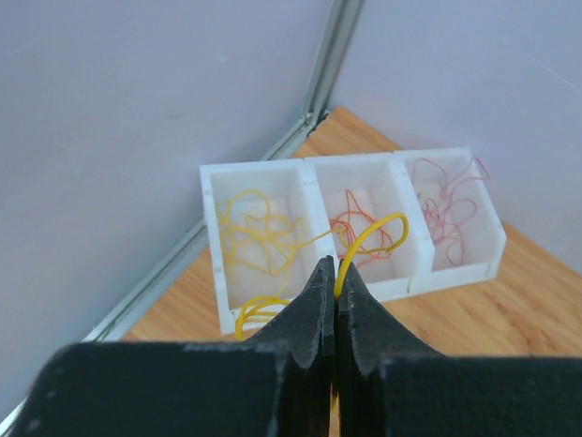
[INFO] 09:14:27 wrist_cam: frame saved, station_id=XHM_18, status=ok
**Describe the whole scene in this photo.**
A dark gripper holds a yellow strand above a wood-coloured surface. Beyond it is a row of three white open compartments holding thin, tangled strands in yellow, red and pink. Pale grey panels with a metallic frame surround the work area.

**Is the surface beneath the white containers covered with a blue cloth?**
No, the containers sit on a bare, wood-coloured surface.

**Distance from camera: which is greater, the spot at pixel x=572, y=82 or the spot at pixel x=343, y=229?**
spot at pixel x=343, y=229

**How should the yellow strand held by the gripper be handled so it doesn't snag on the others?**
Lift it slowly and gently.

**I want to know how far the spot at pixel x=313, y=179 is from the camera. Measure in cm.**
48.3

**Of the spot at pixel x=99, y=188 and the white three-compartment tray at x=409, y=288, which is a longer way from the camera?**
white three-compartment tray at x=409, y=288

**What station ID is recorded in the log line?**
XHM_18

